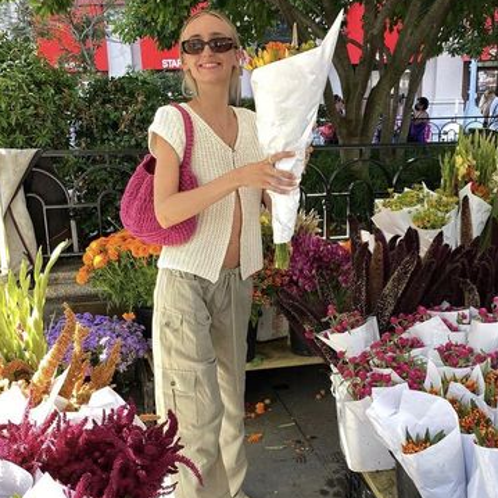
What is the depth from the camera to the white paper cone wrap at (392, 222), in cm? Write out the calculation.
Opposite edges: (372, 221), (411, 221)
Actual size across the line of sight ≈ 20.7 cm
Size in pixels = 411 - 372 = 39 px
Focal length ≈ 680 px
Distance from the camera = focal length · actual size / size in pixels = 680 · 20.7 / 39 = 360.9 cm
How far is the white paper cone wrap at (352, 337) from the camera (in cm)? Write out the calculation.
Opposite edges: (319, 339), (376, 320)
Actual size across the line of sight ≈ 21.5 cm
Size in pixels = √((376 - 319)² + (339 - 320)²) = 60 px
Distance from the camera = focal length · actual size / size in pixels = 680 · 21.5 / 60 = 243.7 cm
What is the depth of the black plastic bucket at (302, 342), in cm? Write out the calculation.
Opposite edges: (290, 325), (302, 355)
Actual size across the line of sight ≈ 18.1 cm
Size in pixels = √((302 - 290)² + (355 - 325)²) = 32 px
Distance from the camera = focal length · actual size / size in pixels = 680 · 18.1 / 32 = 384.6 cm
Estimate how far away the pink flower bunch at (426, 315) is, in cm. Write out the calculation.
Opposite edges: (388, 328), (458, 325)
Actual size across the line of sight ≈ 24.4 cm
Size in pixels = √((458 - 388)² + (328 - 325)²) = 70 px
Distance from the camera = focal length · actual size / size in pixels = 680 · 24.4 / 70 = 237.0 cm
